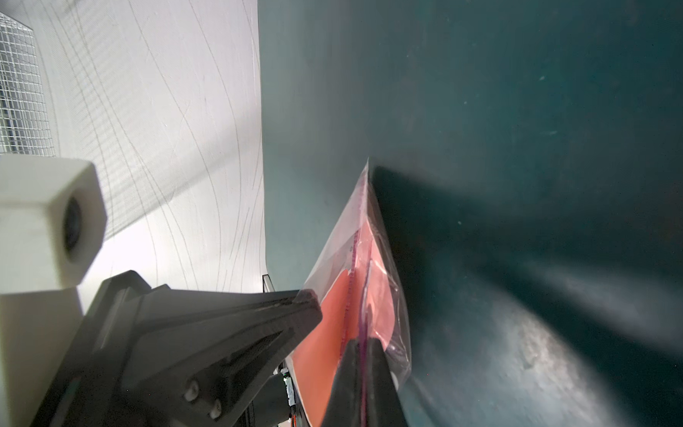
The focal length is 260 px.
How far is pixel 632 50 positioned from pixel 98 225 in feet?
0.558

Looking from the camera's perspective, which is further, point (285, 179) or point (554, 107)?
point (285, 179)

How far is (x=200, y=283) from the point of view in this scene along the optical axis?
664mm

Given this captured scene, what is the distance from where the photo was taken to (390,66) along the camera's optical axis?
0.499ft

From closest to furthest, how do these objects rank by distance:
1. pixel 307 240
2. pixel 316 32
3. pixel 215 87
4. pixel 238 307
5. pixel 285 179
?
pixel 238 307, pixel 316 32, pixel 307 240, pixel 285 179, pixel 215 87

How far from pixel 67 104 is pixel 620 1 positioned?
72.2cm

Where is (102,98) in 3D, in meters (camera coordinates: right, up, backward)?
(-0.445, 0.201, -0.505)

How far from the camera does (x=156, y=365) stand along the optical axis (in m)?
0.103

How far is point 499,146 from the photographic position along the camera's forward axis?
9.5 cm

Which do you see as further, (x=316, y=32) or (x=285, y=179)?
(x=285, y=179)

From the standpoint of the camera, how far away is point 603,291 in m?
0.071

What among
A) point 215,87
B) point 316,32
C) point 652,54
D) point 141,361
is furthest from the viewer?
point 215,87

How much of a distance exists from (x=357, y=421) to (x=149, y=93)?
66.0 cm

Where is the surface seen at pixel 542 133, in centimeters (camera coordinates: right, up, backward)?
(6.7, 2.5, -8.2)

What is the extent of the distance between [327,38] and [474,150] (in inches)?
7.45

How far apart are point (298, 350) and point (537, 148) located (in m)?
0.152

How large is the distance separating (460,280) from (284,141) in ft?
1.129

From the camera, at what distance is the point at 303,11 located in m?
0.285

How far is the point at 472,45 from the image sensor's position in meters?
0.103

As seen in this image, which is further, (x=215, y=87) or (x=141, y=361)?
(x=215, y=87)

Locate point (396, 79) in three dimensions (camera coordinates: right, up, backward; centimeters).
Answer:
(3.3, 7.3, -14.7)

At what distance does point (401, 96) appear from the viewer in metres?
0.146

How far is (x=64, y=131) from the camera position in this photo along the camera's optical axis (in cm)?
49.9
